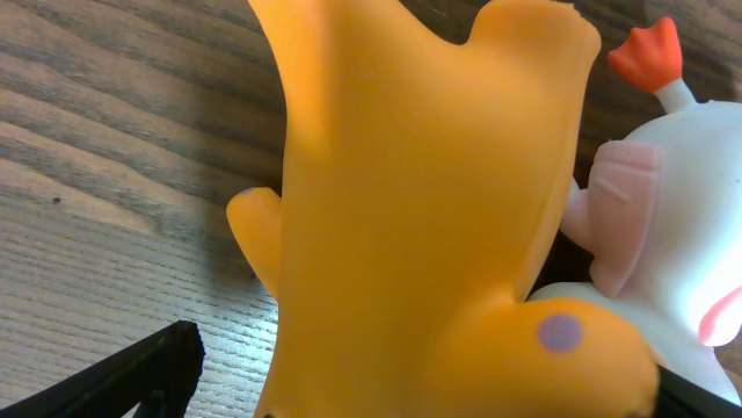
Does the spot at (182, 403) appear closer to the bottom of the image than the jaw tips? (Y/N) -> Y
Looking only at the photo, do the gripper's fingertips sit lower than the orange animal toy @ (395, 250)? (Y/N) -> Y
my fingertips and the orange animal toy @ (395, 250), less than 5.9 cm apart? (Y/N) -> Y
